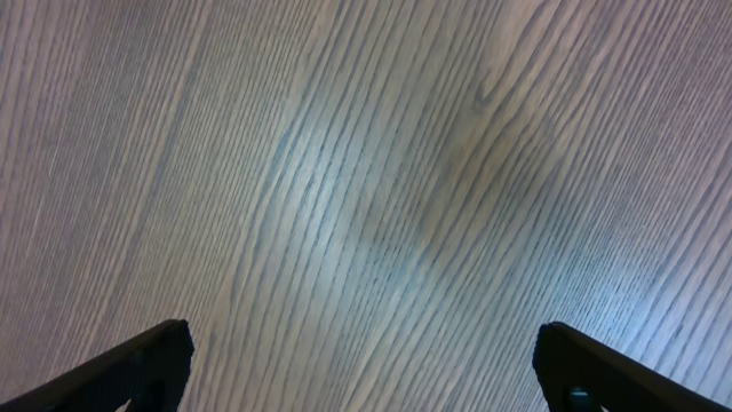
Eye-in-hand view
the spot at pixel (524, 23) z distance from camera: 25.3 cm
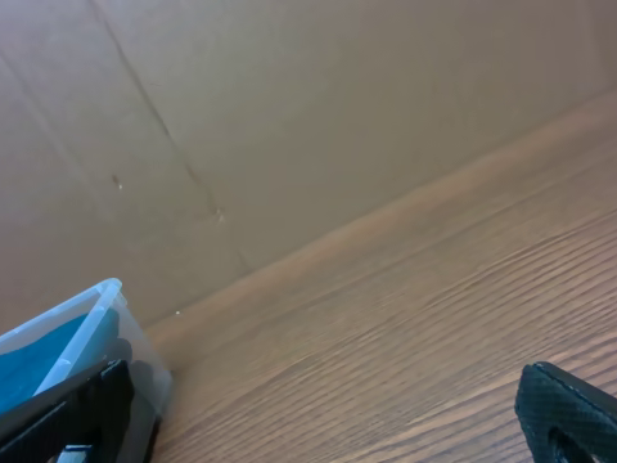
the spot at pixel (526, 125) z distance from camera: 62.4 cm
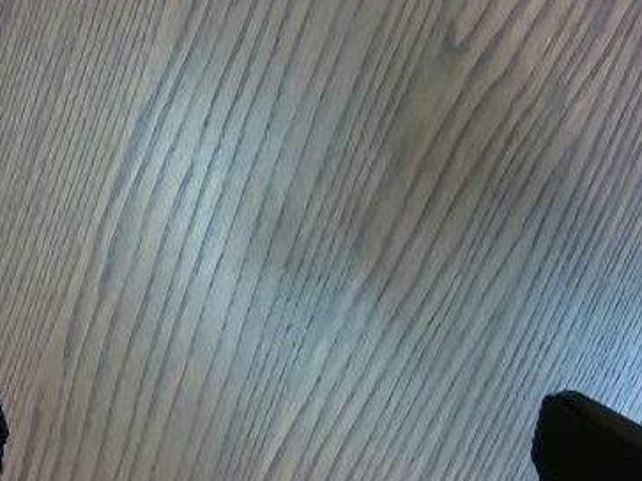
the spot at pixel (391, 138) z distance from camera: 26.8 cm
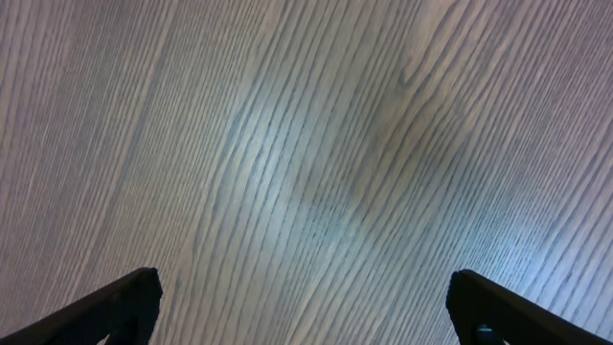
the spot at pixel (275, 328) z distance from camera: 29.0 cm
